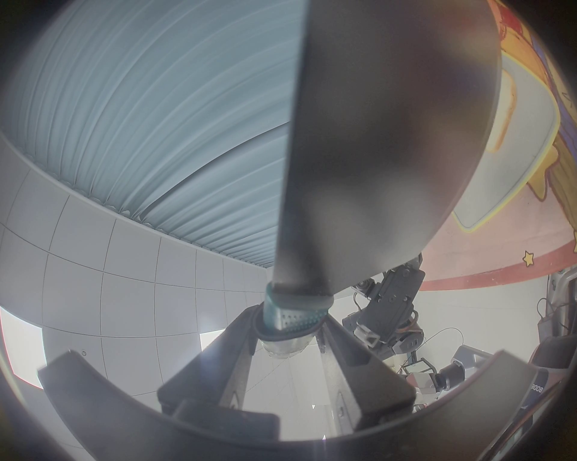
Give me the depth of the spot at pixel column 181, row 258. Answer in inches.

73.7 inches

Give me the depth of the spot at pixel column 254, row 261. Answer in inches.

129.5 inches

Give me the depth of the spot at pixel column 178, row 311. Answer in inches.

61.6 inches

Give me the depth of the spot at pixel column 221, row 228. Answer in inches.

74.7 inches

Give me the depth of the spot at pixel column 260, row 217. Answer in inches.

72.2 inches

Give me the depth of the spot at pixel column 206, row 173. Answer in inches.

43.6 inches

